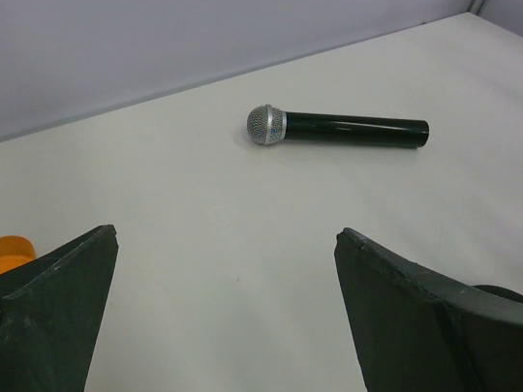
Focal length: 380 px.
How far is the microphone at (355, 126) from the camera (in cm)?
48.5
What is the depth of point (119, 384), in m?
0.305
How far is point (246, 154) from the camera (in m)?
0.489
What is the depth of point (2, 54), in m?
0.465
